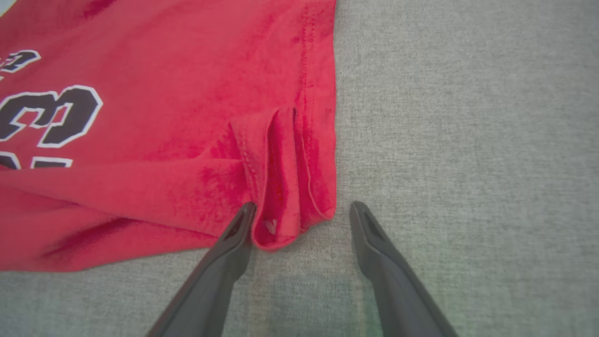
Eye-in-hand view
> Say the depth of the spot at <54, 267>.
That's 9.9 cm.
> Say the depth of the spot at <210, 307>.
That's 6.0 cm.
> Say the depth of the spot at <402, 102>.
That's 11.2 cm.
